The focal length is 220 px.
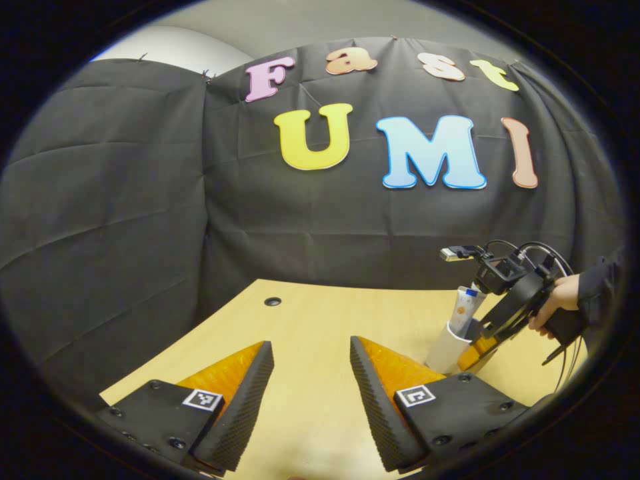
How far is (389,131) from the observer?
0.712 metres

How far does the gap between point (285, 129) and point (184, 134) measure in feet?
1.824

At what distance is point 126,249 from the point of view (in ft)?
1.920

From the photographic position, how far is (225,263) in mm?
992

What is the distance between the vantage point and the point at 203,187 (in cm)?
103.5

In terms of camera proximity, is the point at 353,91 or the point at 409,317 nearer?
the point at 409,317

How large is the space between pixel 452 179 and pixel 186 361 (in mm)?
1020

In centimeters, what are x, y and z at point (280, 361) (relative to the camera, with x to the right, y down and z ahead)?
(-8.1, 29.2, 38.1)

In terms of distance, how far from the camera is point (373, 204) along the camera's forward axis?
778 mm

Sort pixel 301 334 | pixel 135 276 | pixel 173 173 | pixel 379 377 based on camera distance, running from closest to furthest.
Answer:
1. pixel 379 377
2. pixel 301 334
3. pixel 135 276
4. pixel 173 173

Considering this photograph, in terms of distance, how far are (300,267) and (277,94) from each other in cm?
100.4

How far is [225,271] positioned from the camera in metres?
1.008

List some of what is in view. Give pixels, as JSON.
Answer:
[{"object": "tube", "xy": [465, 310]}, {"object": "cup", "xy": [444, 350]}]

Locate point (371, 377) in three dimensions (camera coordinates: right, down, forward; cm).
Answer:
(2.7, 7.6, 8.3)

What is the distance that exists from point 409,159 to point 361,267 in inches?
19.90

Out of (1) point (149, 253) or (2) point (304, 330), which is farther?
(1) point (149, 253)

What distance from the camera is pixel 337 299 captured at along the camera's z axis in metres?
0.675

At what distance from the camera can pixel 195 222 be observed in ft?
3.268
